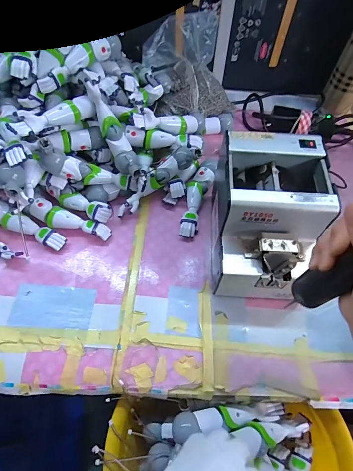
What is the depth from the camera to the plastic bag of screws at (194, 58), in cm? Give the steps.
Opposite edges: (205, 11), (205, 117)
Actual size across the view ≈ 19.8 cm
Size in pixels = 117 - 11 = 106 px
Focal length ≈ 300 px
Depth = focal length * actual size / size in pixels = 300 * 19.8 / 106 = 56.0 cm
